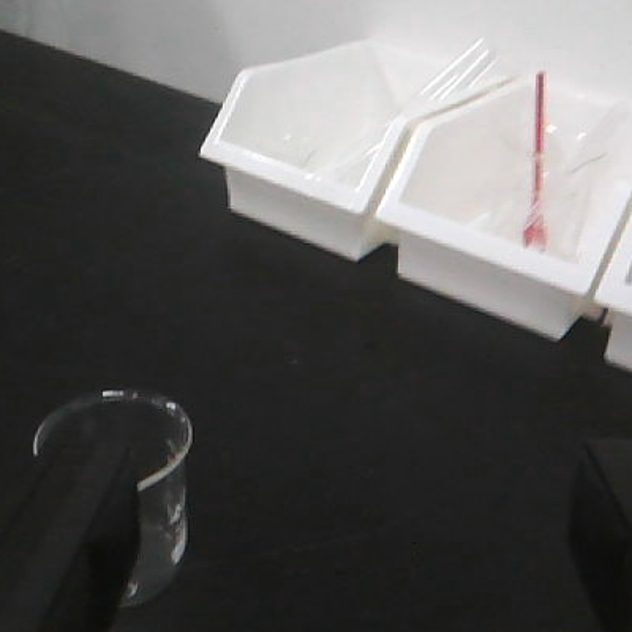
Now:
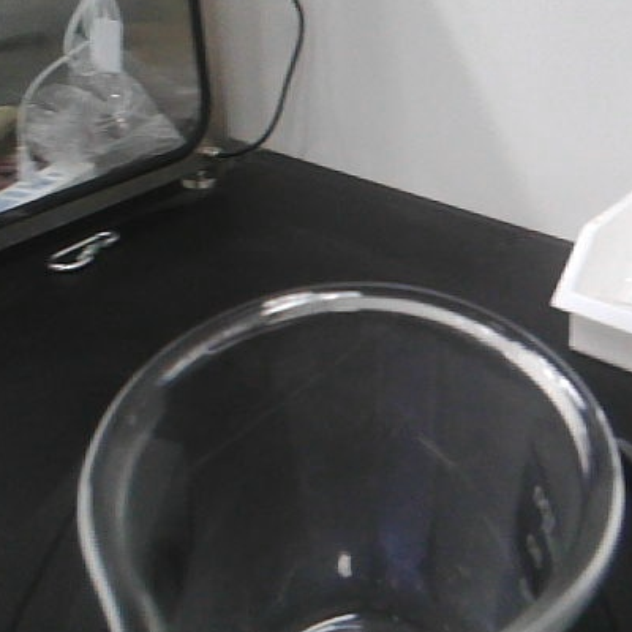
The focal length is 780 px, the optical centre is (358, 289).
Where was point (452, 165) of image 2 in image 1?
[173, 42]
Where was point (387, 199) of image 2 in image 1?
[104, 78]
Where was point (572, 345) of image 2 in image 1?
[232, 207]
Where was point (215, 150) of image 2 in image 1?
out of view
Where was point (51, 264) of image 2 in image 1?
out of view
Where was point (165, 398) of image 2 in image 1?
on the gripper
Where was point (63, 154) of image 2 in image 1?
out of view
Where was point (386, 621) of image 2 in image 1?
out of view
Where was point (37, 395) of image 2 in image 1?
out of view
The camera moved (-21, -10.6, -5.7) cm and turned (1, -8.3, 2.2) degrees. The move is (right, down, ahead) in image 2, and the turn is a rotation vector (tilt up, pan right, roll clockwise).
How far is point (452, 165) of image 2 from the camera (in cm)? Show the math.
Same point in image 1: (173, 42)
Lens distortion: small
With the camera's turn undone = (173, 42) rotated by (-1, 8.3, -2.2) degrees = (281, 68)
Shift in x = 281 - 452 = -171 px
Pixels from centre = 281 - 358 = -77 px
Depth = (focal length · move right - pixels from centre · move ahead) / shift = (780 · (-21) - (-77) · (-5.7)) / (-171) = (-16380 - 438.9) / (-171) = -16818.9 / (-171) = 98.4 cm
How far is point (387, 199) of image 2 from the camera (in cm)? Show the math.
Same point in image 1: (104, 78)
Lens distortion: small
With the camera's turn undone = (104, 78) rotated by (-1, 8.3, -2.2) degrees = (218, 107)
Shift in x = 218 - 387 = -169 px
Pixels from centre = 218 - 358 = -140 px
Depth = (focal length · move right - pixels from centre · move ahead) / shift = (780 · (-21) - (-140) · (-5.7)) / (-169) = (-16380 - 798) / (-169) = -17178 / (-169) = 101.6 cm
